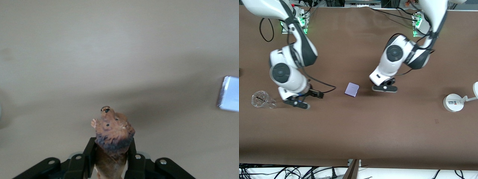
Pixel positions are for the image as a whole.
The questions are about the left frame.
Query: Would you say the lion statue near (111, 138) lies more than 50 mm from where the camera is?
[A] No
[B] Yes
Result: B
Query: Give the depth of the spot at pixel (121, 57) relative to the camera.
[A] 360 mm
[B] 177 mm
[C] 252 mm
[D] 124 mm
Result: A
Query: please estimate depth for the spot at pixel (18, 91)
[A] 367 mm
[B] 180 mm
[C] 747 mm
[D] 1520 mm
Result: A
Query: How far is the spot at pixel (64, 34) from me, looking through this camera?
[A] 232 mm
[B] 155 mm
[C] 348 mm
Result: C
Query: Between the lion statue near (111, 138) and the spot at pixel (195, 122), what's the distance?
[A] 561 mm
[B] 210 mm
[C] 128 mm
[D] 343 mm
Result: D
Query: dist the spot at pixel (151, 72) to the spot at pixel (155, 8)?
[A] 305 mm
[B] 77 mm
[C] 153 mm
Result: C
